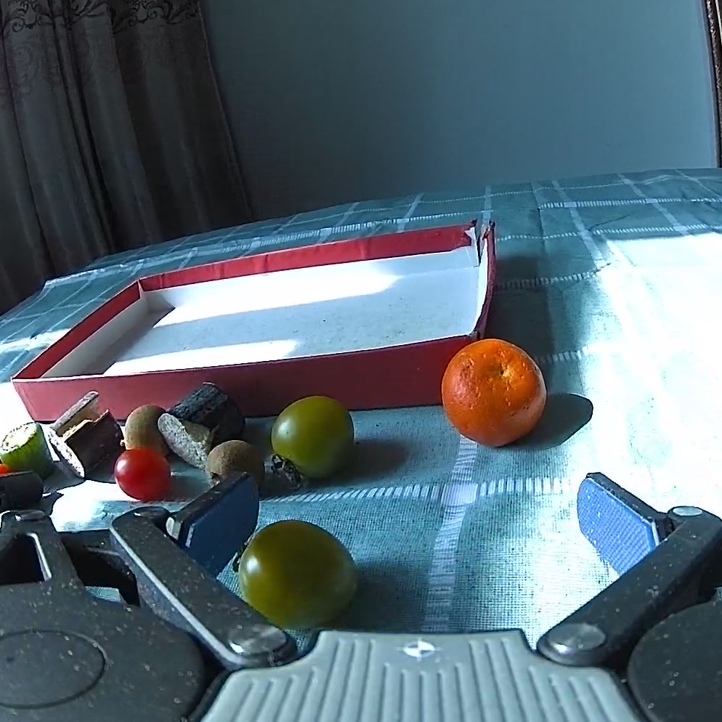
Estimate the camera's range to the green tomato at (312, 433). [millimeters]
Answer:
220mm
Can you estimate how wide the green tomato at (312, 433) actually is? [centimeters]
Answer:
3.4cm
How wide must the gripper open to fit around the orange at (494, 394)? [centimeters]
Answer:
4.4cm
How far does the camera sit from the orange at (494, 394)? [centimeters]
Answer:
21.6cm
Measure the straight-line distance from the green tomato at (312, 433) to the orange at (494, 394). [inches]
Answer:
3.0in
